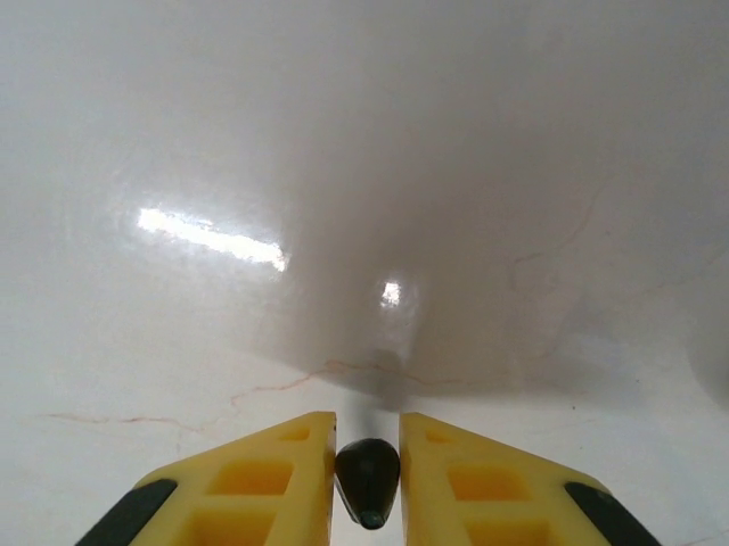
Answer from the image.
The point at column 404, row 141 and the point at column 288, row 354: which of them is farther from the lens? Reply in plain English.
When the point at column 404, row 141 and the point at column 288, row 354 are compared by camera distance, the farther is the point at column 288, row 354.
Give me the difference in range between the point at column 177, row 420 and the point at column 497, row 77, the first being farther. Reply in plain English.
With the point at column 497, row 77 set to zero depth, the point at column 177, row 420 sits at 0.050 metres.
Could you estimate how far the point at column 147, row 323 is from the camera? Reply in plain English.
The camera is separated from the point at column 147, row 323 by 0.099 metres.
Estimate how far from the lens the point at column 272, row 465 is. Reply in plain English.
The point at column 272, row 465 appears at a camera distance of 0.070 metres.
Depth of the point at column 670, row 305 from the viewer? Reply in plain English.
From the lens, the point at column 670, row 305 is about 0.083 metres away.
